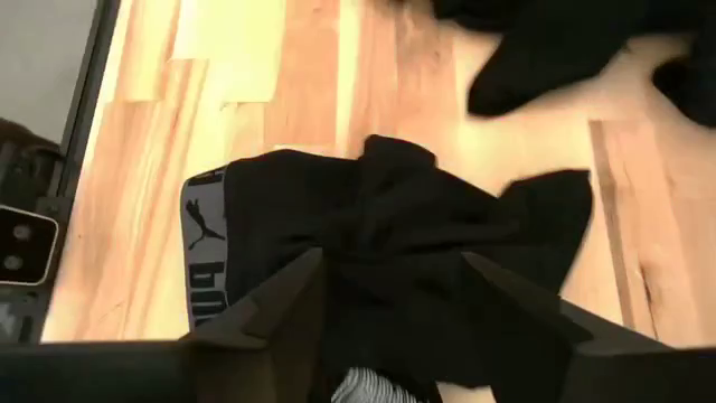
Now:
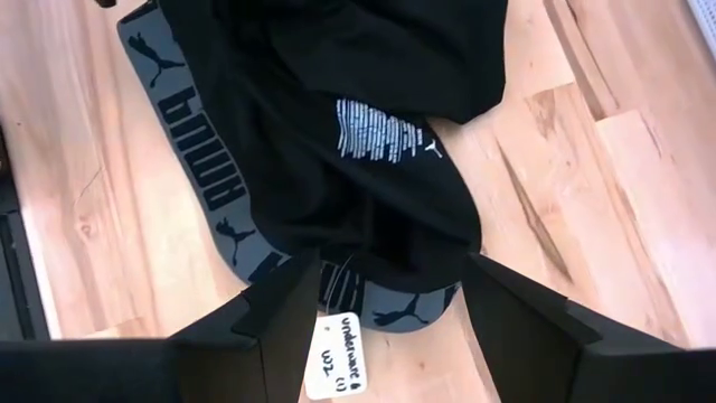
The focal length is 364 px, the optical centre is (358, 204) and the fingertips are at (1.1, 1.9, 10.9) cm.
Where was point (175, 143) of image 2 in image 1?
[190, 307]
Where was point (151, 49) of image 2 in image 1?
[201, 217]
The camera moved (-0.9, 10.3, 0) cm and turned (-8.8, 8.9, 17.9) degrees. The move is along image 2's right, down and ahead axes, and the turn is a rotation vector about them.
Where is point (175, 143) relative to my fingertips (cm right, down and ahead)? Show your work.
In image 1: (190, 307)
Lens distortion: small
Corrected for the turn = (190, 307) rotated by (8.8, -8.9, -17.9) degrees = (160, 312)
Shift in y = 312 - 143 = 169 px
Pixels from centre = 312 - 204 = 108 px
Depth = (focal length * move down - pixels from centre * move ahead) / shift = (364 * 10.3 - 108 * 0) / 169 = (3749.2 - 0) / 169 = 3749.2 / 169 = 22.2 cm
Right of the camera = (x - centre x) * depth / focal length = (175 - 358) * 22.2 / 364 = -11.2 cm
Down from the camera = (y - centre y) * depth / focal length = (143 - 204) * 22.2 / 364 = -3.7 cm
From the fingertips = (right, down, depth) - fingertips = (-11.2, -3.7, 22.2) - (1.1, 1.9, 10.9) = (-12.3, -5.6, 11.3) cm
Between the fingers? no
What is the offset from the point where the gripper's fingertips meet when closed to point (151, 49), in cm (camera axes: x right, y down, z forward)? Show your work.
In image 1: (201, 217)
Lens distortion: small
Corrected for the turn = (201, 217) rotated by (8.8, -8.9, -17.9) degrees = (134, 221)
Shift in y = 221 - 49 = 172 px
Pixels from centre = 221 - 204 = 17 px
Depth = (focal length * move down - pixels from centre * move ahead) / shift = (364 * 10.3 - 17 * 0) / 172 = (3749.2 - 0) / 172 = 3749.2 / 172 = 21.8 cm
Right of the camera ≈ -12.6 cm
Down from the camera ≈ -9.4 cm
From the fingertips = (right, down, depth) - fingertips = (-12.6, -9.4, 21.8) - (1.1, 1.9, 10.9) = (-13.7, -11.3, 10.9) cm
Between the fingers? no
